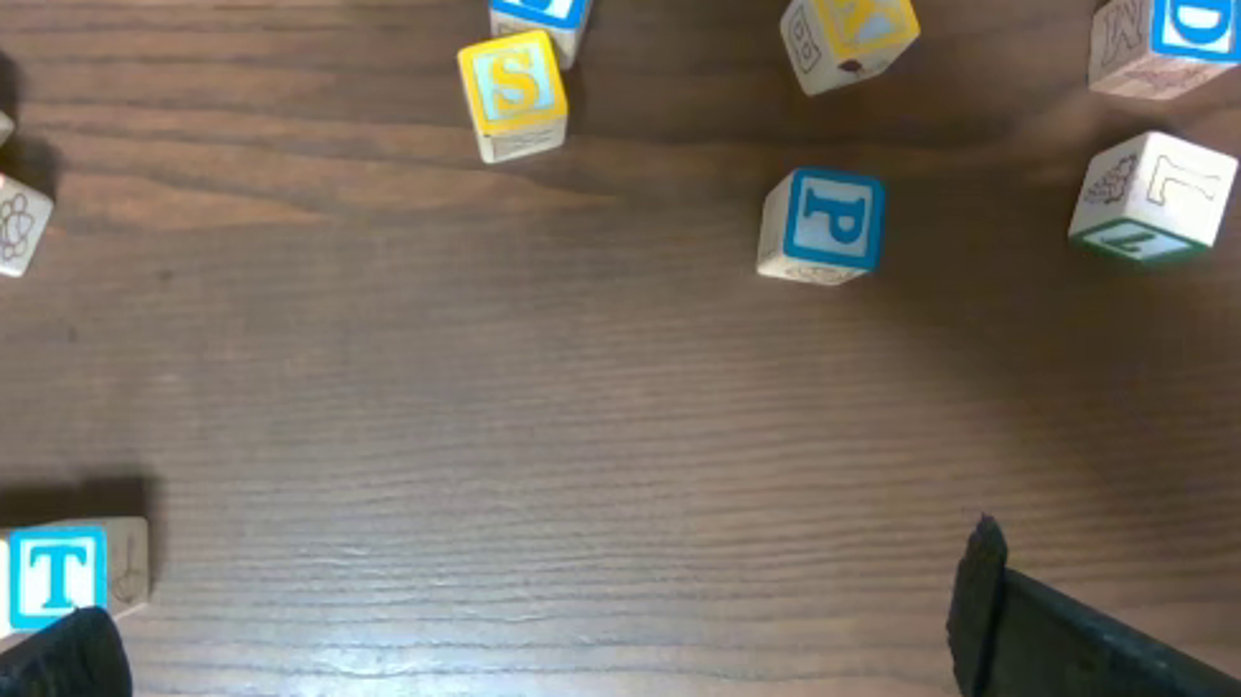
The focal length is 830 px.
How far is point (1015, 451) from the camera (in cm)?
28.3
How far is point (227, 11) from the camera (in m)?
0.295
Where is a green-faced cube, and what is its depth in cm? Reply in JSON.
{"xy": [1158, 181], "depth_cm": 26.0}
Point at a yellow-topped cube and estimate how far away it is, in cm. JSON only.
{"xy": [509, 64], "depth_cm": 26.2}
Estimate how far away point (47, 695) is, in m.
0.078
